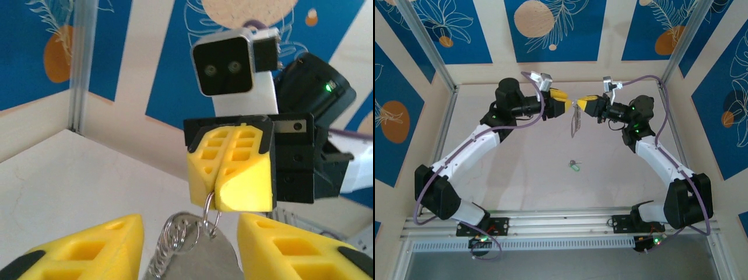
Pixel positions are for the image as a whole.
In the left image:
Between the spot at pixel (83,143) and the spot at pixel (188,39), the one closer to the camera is the spot at pixel (188,39).
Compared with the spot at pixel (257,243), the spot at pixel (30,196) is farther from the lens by 44 cm.
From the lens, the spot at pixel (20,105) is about 57 cm away.
